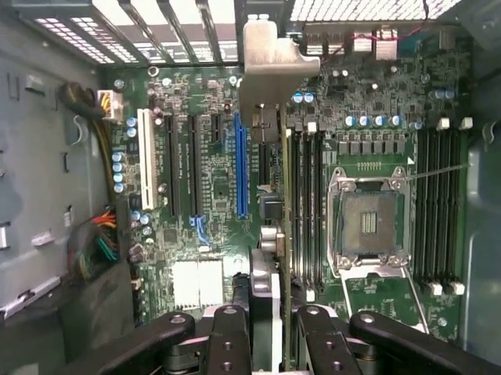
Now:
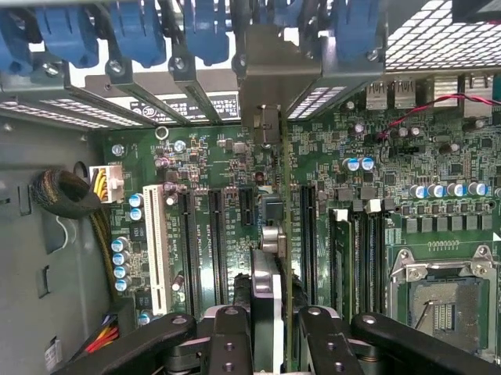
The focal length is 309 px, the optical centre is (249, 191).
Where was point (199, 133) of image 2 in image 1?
[181, 73]
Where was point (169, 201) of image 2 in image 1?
[157, 122]
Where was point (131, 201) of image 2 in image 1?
[128, 122]
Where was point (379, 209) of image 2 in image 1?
[315, 130]
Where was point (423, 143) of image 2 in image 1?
[354, 85]
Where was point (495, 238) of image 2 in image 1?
[409, 162]
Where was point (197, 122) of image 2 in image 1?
[181, 63]
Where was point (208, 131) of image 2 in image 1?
[189, 71]
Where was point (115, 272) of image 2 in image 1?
[114, 177]
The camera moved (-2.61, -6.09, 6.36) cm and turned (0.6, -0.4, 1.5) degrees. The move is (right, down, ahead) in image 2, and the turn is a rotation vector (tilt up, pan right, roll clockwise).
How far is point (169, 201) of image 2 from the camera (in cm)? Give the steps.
Same point in image 1: (157, 122)
Lens distortion: small
Without the rotation = (157, 122) rotated by (-0.6, 0.4, -1.5) degrees = (158, 128)
Disparity in y = 128 − 201 = -73 px
Pixels from centre = 128 − 191 = -63 px
Depth = (focal length × move down − pixels from centre × move ahead) ÷ disparity = (309 × (-6.09) − (-63) × 6.36) ÷ (-73) = (-1881.81 − (-400.68)) ÷ (-73) = -1481.13 ÷ (-73) = 20.3 cm
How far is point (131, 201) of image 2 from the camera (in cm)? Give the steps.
Same point in image 1: (128, 122)
Lens distortion: small
Without the rotation = (128, 122) rotated by (-0.6, 0.4, -1.5) degrees = (129, 129)
Disparity in y = 129 − 201 = -72 px
Pixels from centre = 129 − 191 = -62 px
Depth = (focal length × move down − pixels from centre × move ahead) ÷ disparity = (309 × (-6.09) − (-62) × 6.36) ÷ (-72) = (-1881.81 − (-394.32)) ÷ (-72) = -1487.49 ÷ (-72) = 20.7 cm
